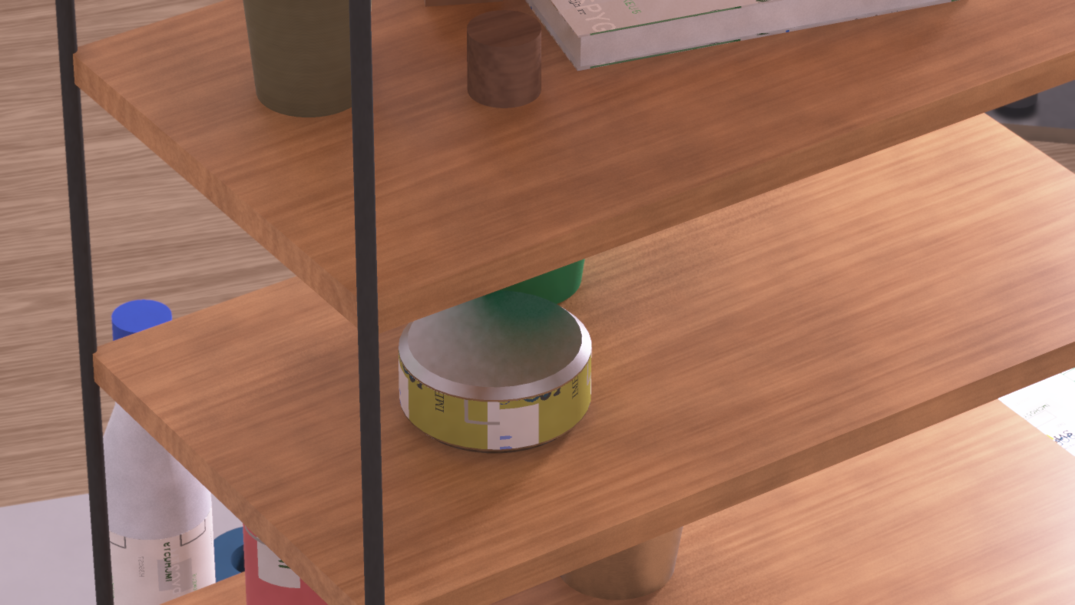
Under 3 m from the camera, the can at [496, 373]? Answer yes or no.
Yes

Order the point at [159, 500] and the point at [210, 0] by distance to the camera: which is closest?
point at [159, 500]

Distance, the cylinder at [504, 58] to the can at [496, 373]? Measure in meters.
0.15

